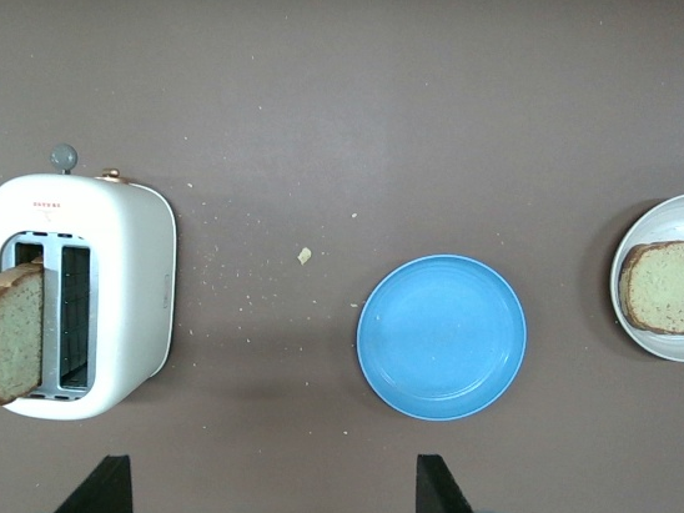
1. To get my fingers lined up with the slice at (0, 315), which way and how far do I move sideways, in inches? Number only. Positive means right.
-8.9
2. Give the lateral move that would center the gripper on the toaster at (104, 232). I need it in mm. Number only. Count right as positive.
-165
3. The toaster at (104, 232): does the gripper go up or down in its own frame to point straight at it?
up
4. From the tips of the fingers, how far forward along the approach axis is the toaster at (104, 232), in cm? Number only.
26.0
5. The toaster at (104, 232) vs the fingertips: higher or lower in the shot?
higher
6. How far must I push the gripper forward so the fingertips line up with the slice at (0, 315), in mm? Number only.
207
